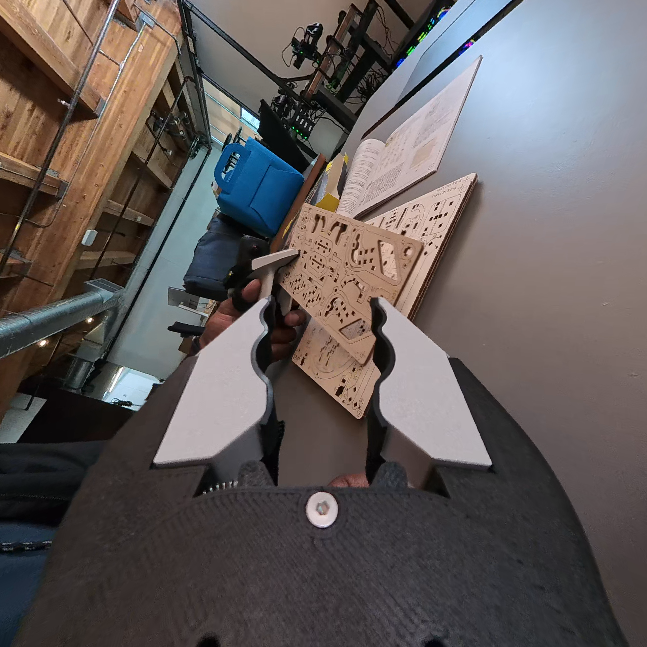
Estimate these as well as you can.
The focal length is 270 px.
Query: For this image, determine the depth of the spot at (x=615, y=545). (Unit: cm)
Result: Roughly 7.5 centimetres.
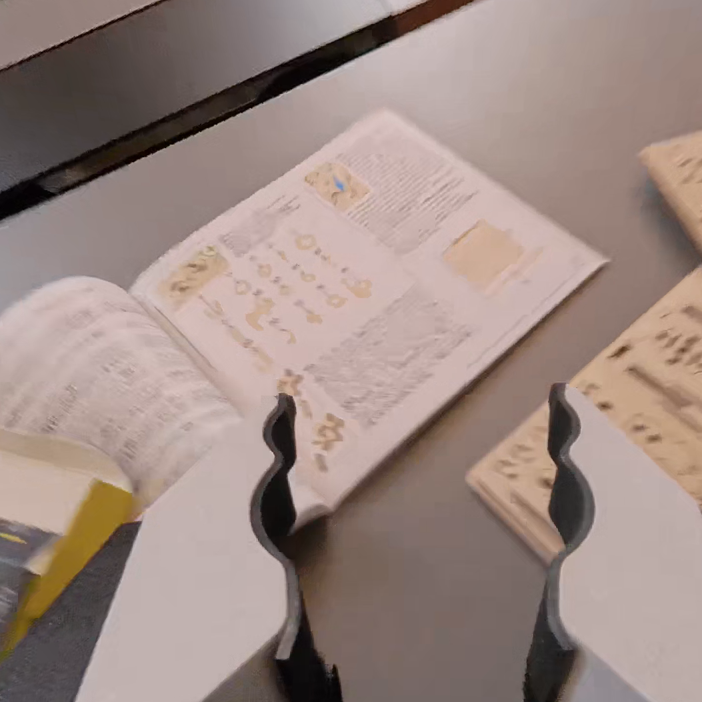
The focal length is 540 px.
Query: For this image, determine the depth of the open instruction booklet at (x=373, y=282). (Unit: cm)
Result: Roughly 23.8 centimetres.
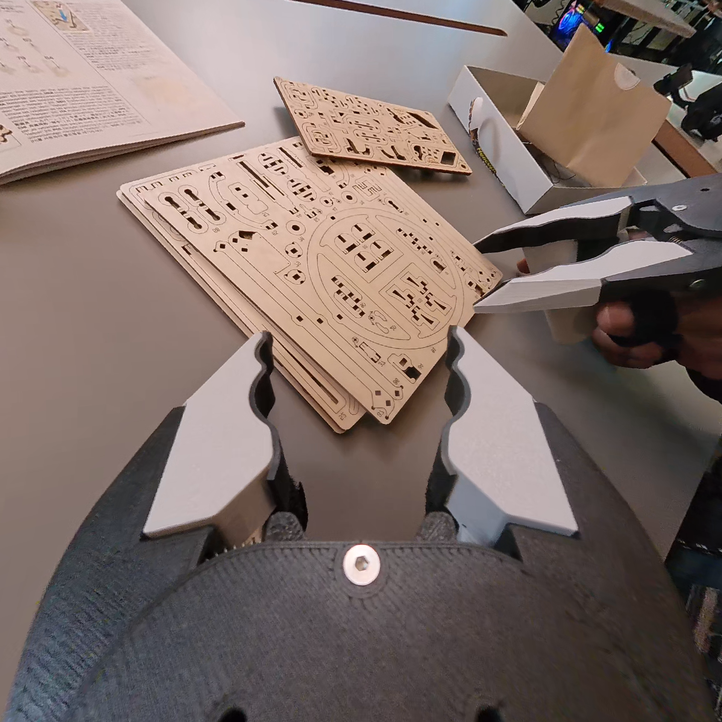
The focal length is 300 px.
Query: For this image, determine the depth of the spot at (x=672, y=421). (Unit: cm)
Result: Roughly 24.8 centimetres.
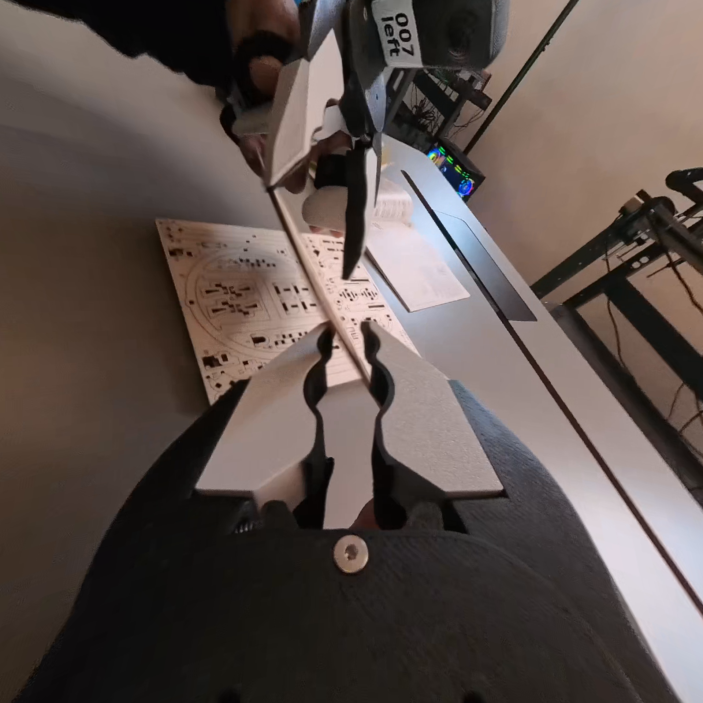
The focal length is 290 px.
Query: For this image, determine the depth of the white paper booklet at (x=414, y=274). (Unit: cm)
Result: Roughly 37.6 centimetres.
